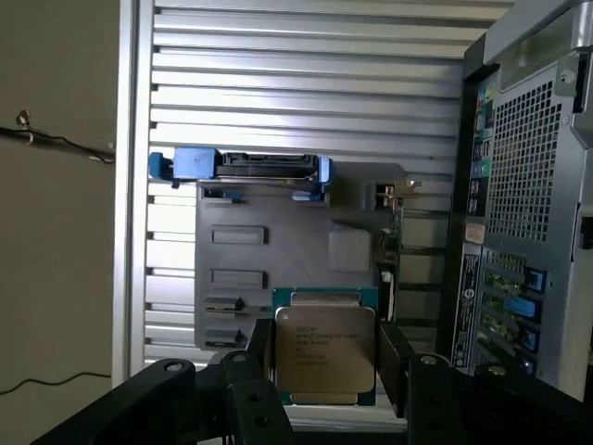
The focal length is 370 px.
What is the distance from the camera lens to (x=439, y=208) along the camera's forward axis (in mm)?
382

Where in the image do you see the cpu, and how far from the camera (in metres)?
[324, 354], 0.135 metres

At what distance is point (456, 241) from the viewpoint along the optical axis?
14.36 inches

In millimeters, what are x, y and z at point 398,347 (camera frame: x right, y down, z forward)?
(33, 38, 116)

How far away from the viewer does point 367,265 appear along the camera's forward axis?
9.55 inches

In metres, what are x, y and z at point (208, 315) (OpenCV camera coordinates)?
(-0.088, 0.090, 0.369)

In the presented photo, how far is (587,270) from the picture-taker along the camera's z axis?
214 mm

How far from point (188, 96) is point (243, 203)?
0.415ft

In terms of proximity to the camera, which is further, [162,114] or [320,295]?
[162,114]

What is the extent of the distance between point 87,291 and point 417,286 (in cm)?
120.9

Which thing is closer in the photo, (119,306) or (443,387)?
(443,387)

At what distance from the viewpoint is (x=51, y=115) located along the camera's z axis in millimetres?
1221

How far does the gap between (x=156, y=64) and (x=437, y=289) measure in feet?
1.243

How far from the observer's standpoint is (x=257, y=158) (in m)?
0.231

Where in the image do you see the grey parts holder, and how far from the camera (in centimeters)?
(242, 269), 37.9 centimeters

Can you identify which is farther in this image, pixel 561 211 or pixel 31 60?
pixel 31 60

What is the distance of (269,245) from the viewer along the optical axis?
380 millimetres

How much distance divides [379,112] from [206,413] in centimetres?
34.4

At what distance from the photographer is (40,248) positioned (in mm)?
1244
